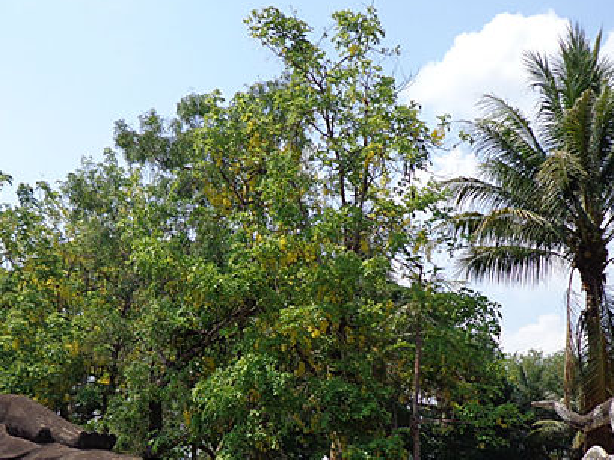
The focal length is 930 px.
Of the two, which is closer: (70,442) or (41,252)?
(70,442)

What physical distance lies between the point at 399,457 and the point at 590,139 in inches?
256

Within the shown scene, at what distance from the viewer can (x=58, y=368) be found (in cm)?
1948

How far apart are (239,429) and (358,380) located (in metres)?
2.34

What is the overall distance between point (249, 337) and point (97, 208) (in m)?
9.04

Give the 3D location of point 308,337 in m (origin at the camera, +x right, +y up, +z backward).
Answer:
(0.02, -1.94, -16.75)

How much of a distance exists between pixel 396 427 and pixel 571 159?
5.66 meters

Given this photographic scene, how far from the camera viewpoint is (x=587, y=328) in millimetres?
16282

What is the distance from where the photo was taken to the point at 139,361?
60.3 ft

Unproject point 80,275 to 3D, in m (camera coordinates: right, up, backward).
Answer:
(-5.44, -1.09, -22.21)

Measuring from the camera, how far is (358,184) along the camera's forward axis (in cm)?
1794

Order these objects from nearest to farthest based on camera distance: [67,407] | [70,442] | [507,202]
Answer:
[70,442]
[507,202]
[67,407]

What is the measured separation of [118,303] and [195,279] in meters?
4.14

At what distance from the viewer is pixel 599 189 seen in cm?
1674

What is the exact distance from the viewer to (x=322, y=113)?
60.3 feet

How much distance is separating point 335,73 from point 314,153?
5.41ft

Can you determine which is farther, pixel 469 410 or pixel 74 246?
pixel 74 246

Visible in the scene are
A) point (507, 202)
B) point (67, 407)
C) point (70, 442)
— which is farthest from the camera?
point (67, 407)

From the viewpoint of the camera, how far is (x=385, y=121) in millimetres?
17798

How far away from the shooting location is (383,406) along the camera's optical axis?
1710cm

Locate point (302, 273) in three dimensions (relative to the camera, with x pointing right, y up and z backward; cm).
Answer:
(-9, -78, -1641)

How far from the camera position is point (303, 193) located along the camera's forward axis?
17.6 meters
